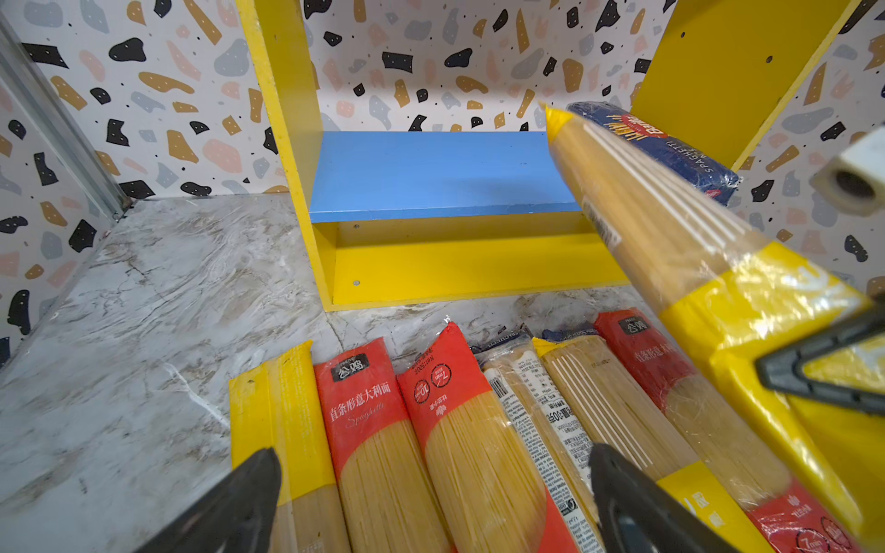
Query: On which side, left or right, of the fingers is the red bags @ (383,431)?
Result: Left, that's it.
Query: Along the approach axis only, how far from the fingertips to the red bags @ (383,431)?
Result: About 14.3 cm along the axis.
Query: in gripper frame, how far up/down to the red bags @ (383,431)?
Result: Shift 15.0 cm down.
